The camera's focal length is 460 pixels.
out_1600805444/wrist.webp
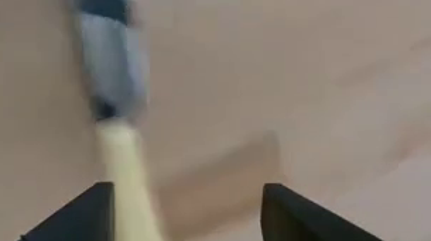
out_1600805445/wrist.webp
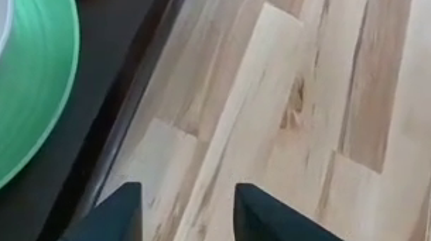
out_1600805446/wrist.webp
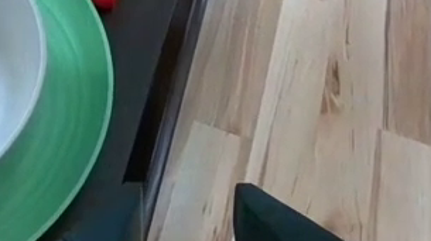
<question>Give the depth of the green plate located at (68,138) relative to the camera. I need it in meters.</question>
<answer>0.253</answer>
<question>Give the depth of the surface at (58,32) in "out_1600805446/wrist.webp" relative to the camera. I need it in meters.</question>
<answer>0.275</answer>
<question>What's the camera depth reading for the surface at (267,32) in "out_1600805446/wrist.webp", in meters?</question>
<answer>0.369</answer>
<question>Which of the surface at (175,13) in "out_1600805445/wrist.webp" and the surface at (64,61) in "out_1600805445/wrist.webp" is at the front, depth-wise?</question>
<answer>surface at (64,61) in "out_1600805445/wrist.webp"</answer>
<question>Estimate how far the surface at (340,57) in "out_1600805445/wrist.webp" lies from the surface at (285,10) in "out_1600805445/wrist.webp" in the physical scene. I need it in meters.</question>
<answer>0.060</answer>
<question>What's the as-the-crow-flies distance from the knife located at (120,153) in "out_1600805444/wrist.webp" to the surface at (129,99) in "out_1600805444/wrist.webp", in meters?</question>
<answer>0.016</answer>
